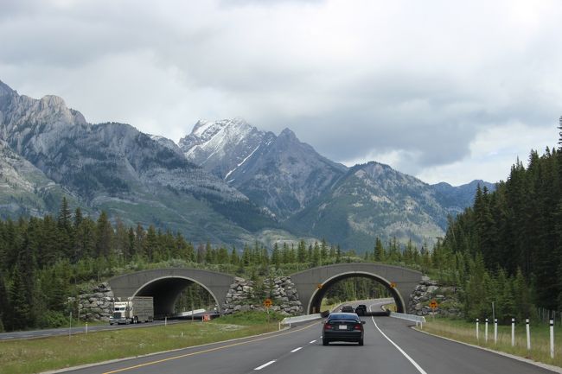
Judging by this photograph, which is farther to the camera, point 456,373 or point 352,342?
point 352,342

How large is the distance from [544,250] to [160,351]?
57445 millimetres

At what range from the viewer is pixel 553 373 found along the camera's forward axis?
18.4 m

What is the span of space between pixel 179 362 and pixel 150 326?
46731 mm

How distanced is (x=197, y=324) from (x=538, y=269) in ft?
131

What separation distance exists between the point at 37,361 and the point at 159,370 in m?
7.27

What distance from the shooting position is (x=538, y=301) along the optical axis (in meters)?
74.8

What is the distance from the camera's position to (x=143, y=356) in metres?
26.9

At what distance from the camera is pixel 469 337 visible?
122 feet

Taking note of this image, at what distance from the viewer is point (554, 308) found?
7238 centimetres

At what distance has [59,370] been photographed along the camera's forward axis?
20406 millimetres

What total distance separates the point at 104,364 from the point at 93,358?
1637 mm

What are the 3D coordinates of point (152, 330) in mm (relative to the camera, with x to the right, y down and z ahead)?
(-11668, 13043, 58406)

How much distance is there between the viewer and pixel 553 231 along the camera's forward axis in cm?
7200

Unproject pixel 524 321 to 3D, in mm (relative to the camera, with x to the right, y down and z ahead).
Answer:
(24994, 13851, 66000)

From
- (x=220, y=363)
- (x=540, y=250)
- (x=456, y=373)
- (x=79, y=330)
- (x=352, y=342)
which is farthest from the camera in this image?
(x=540, y=250)

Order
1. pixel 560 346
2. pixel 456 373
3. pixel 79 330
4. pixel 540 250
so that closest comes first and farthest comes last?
pixel 456 373
pixel 560 346
pixel 79 330
pixel 540 250

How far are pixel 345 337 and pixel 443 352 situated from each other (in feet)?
22.1

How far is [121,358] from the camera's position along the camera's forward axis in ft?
85.3

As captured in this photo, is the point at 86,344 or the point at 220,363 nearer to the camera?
the point at 220,363

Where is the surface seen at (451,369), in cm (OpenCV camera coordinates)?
(519, 555, 1955)

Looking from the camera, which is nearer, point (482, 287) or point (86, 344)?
point (86, 344)

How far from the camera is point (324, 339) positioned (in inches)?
1291
